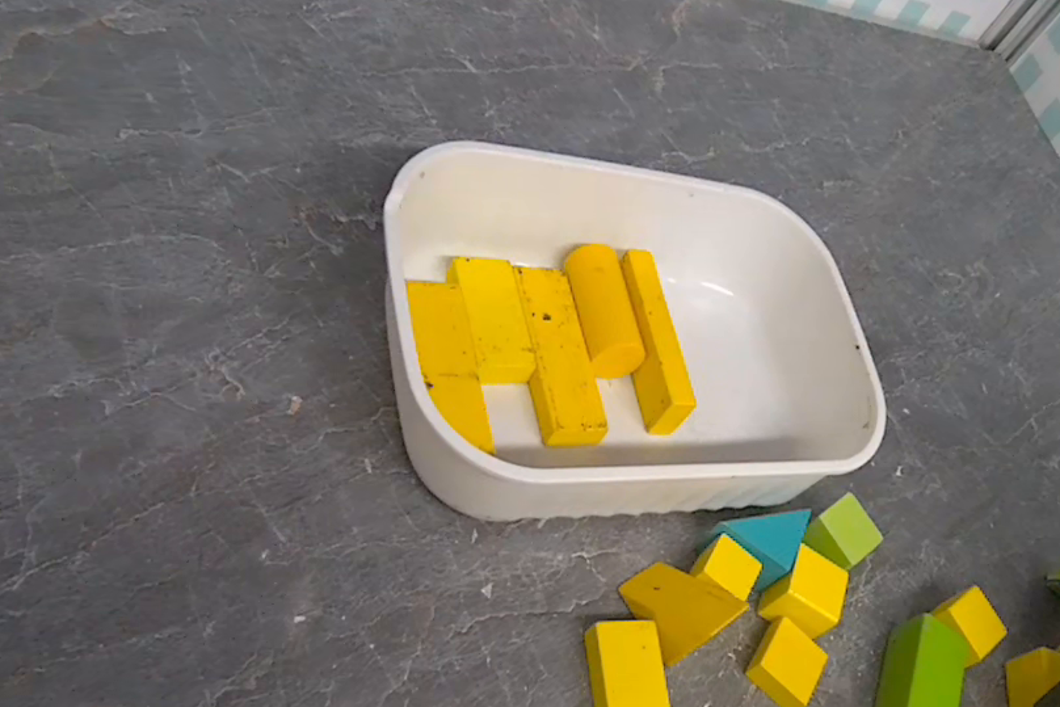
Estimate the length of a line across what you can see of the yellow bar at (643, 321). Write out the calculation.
Real span ≈ 9.3 cm
Edges: (624, 255), (676, 431)
Span in the image = √((676 - 624)² + (431 - 255)²) = 184 px
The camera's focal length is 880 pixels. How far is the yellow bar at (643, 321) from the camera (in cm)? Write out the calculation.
Depth = focal length × real span / span in the image = 880 × 9.3 / 184 = 44.5 cm
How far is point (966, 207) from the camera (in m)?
0.707
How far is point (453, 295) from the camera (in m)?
0.419
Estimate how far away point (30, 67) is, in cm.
39.1
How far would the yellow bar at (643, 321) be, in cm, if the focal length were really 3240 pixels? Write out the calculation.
Depth = focal length × real span / span in the image = 3240 × 9.3 / 184 = 163.8 cm
